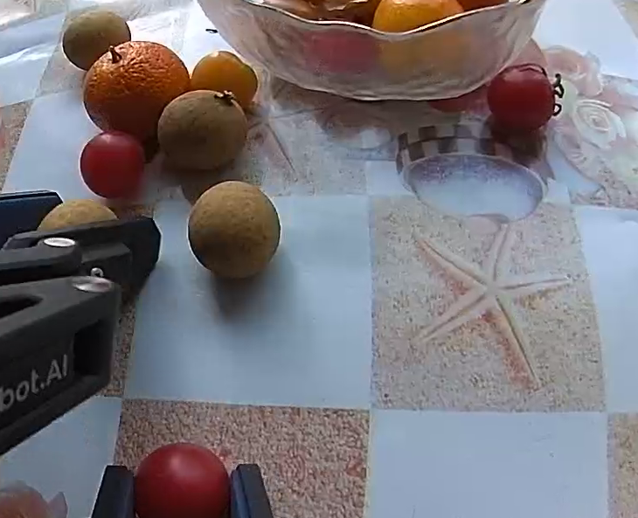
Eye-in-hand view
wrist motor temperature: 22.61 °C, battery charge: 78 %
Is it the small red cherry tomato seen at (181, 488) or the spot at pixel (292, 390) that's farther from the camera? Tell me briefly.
It's the spot at pixel (292, 390).
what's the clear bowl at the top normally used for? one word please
serving
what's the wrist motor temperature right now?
the wrist motor temperature is 22.61 °C.
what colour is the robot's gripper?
the gripper is black.
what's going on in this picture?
a robot gripper is holding a small round red item over a patterned tablecloth, with assorted fruit and a glass bowl nearby.
